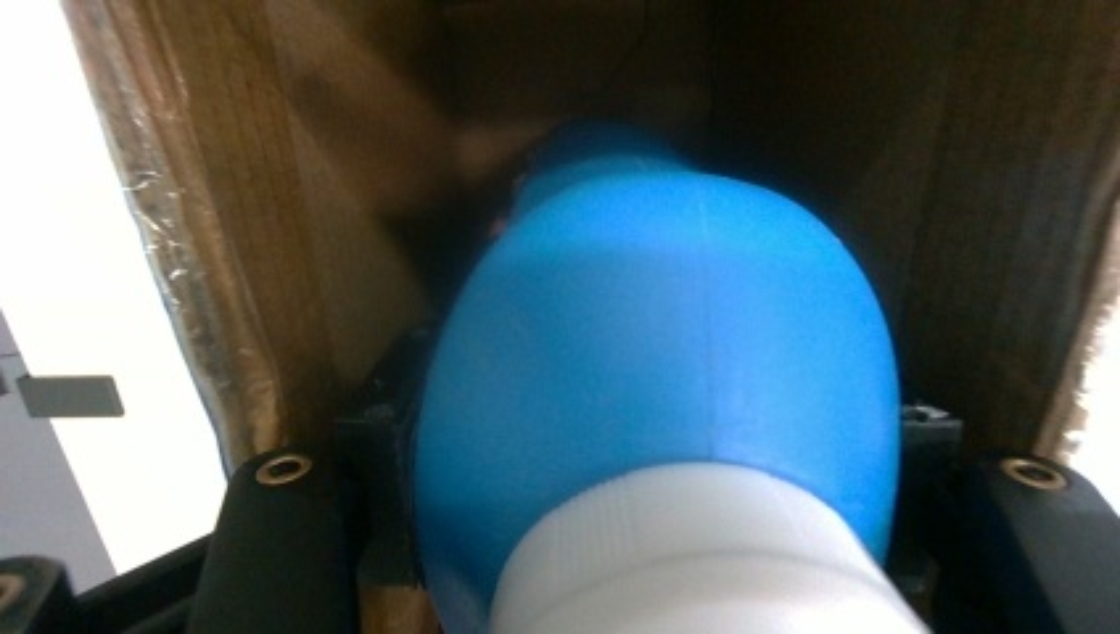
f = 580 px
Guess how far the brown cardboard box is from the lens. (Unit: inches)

roughly 3.3 inches

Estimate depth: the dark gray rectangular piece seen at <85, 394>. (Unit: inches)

roughly 10.6 inches

